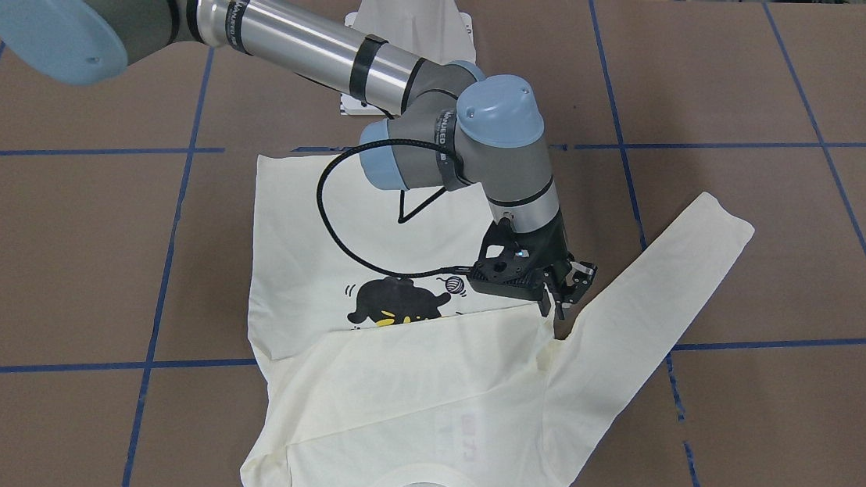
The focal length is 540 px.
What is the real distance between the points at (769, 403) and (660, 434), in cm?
18.1
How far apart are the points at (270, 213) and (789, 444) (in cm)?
89.6
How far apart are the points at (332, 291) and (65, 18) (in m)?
0.474
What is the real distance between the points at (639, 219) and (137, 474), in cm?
88.5
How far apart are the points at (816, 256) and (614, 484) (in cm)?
55.3
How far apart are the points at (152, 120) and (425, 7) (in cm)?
54.1
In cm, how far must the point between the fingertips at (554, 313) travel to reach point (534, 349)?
10.3
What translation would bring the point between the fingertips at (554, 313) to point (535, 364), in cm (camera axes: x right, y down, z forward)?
-1.0, 8.4, 9.6
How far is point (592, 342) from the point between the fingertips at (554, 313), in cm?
14.8
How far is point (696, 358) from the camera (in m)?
0.851
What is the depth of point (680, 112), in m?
1.066
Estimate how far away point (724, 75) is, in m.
1.120
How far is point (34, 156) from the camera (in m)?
0.955
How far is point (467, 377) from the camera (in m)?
0.817
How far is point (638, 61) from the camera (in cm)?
112.2
